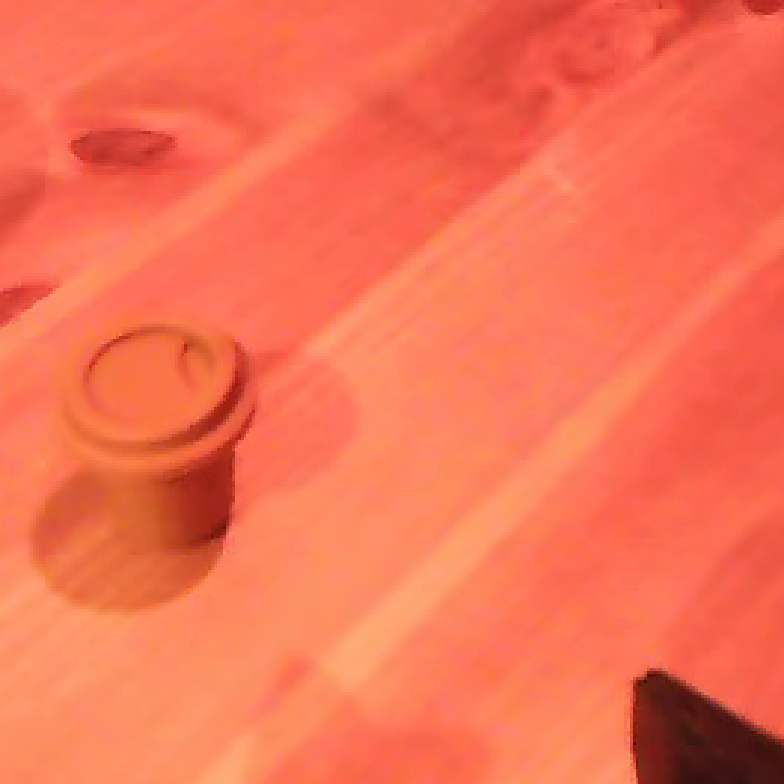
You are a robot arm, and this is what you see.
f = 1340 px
Operator: Along the viewing direction, how far away is the small brown coffee capsule? Measure in cm.
Robot: 19.4
Operator: Would you mind estimating how wide the small brown coffee capsule is? Measure in cm.
Robot: 2.6
